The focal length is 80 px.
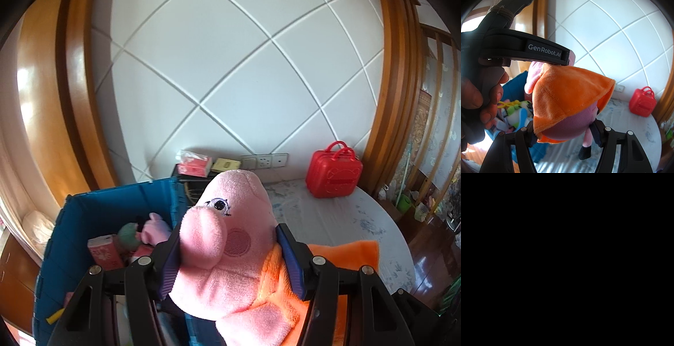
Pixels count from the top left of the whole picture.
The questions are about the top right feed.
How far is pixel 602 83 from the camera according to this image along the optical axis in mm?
86

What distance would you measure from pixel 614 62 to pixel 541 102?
82.0 cm

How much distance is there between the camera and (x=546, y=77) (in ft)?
0.281

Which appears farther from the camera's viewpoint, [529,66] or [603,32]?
[529,66]

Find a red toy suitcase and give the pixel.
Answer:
(642, 101)

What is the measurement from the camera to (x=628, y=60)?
0.586 metres

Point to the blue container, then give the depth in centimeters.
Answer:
(515,85), 55.0 centimeters

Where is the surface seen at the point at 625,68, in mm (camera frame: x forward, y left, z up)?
(641, -591, 221)

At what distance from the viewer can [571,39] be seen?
0.718 meters

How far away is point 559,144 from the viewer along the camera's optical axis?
0.451 meters

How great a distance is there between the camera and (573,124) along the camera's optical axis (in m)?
0.083

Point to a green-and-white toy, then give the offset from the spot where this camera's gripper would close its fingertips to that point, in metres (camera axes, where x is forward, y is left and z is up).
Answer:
(517, 113), offset (0.277, 0.285, -0.092)

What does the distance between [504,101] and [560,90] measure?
56.6 cm

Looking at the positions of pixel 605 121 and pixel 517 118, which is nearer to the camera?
pixel 517 118

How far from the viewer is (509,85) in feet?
1.625

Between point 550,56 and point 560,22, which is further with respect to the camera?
point 560,22

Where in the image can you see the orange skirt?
[567, 90]

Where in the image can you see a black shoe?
[584,153]

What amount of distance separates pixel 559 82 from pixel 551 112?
0.100 ft

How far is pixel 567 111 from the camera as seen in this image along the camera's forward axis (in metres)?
0.069

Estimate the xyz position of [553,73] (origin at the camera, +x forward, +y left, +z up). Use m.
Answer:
(0.087, 0.013, 0.019)

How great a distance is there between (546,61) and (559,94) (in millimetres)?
37
